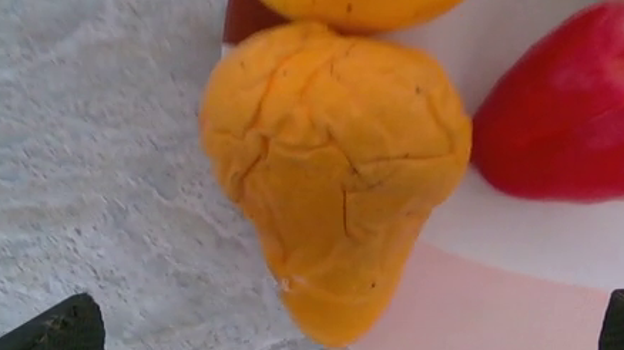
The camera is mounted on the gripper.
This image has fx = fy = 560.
**Question:** If the wrinkled orange toy fruit near column 339, row 171 and the glossy red strawberry-shaped toy fruit near column 603, row 100 are sorted by x with reverse=True, which ends up last, the glossy red strawberry-shaped toy fruit near column 603, row 100 or the wrinkled orange toy fruit near column 339, row 171?
**Answer:** The wrinkled orange toy fruit.

**Question:** Would a robot be mistaken if it reported that the wrinkled orange toy fruit near column 339, row 171 appears right of the glossy red strawberry-shaped toy fruit near column 603, row 100 in the camera image?
**Answer:** Yes.

